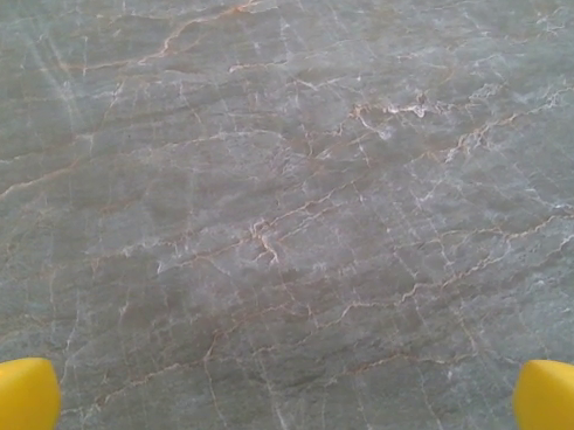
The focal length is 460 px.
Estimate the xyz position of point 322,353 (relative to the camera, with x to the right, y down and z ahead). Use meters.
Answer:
(0.013, 0.050, 0.168)

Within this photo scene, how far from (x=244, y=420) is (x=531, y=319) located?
110 millimetres

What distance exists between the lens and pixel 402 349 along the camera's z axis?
167 mm

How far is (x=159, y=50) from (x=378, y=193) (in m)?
0.17

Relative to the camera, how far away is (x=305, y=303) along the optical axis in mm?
179

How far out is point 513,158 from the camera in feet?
0.71

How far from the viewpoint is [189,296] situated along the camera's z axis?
0.604 feet

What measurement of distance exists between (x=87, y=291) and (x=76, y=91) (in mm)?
137

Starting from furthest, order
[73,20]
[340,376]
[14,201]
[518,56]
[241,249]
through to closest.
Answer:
[73,20]
[518,56]
[14,201]
[241,249]
[340,376]

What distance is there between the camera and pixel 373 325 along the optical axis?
17.3 cm

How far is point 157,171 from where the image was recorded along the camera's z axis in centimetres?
22.5

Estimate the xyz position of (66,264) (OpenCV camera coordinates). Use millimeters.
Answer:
(-96, 21, 196)

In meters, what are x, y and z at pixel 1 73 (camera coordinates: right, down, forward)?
(-0.180, -0.090, 0.283)

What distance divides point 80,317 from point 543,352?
0.17 m

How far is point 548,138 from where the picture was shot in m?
0.22

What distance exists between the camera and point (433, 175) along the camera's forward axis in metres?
0.21

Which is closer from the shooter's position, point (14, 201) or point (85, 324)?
point (85, 324)

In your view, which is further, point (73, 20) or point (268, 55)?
point (73, 20)

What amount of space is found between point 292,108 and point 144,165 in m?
0.08

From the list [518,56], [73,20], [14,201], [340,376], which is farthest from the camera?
[73,20]

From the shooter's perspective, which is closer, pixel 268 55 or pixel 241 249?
pixel 241 249

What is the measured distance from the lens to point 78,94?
0.871 feet

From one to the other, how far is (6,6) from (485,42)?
335mm
